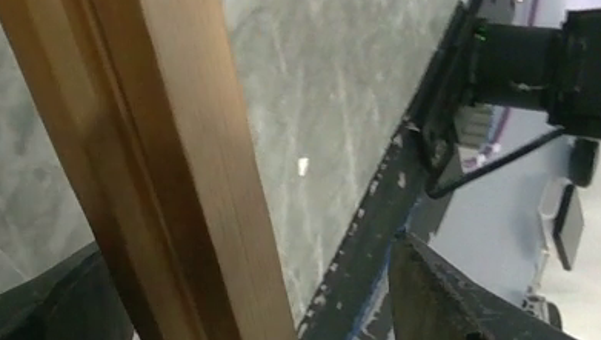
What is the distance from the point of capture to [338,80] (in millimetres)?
370

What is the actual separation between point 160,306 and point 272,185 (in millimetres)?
235

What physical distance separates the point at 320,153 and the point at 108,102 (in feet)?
0.945

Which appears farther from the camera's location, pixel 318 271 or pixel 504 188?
pixel 504 188

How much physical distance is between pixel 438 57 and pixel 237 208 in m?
0.412

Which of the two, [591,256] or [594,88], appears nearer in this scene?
[594,88]

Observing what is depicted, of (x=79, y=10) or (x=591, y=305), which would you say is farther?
(x=591, y=305)

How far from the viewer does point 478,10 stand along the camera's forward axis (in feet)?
1.693

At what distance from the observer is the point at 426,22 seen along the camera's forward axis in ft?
1.496

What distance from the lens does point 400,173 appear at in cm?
45.8

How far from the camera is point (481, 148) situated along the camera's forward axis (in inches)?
22.51

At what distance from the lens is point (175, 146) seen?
0.271ft

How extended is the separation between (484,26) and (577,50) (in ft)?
0.251

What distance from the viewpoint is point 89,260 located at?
0.387ft

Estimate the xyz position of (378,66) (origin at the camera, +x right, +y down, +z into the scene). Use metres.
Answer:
(0.048, -0.063, 0.408)

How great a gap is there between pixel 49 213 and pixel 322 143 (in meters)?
0.176

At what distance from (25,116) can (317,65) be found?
0.571 ft

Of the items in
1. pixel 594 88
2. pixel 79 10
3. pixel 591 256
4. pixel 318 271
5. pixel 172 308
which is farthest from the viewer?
pixel 591 256

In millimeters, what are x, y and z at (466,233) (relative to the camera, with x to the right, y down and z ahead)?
(152, 58, 611)

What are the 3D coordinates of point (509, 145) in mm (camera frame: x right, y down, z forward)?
(202, -24, 645)

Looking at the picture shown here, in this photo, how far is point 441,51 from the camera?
48.8cm

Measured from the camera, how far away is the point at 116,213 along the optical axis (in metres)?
0.089

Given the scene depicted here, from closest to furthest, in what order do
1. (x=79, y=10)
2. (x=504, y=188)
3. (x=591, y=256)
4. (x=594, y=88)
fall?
(x=79, y=10)
(x=594, y=88)
(x=504, y=188)
(x=591, y=256)
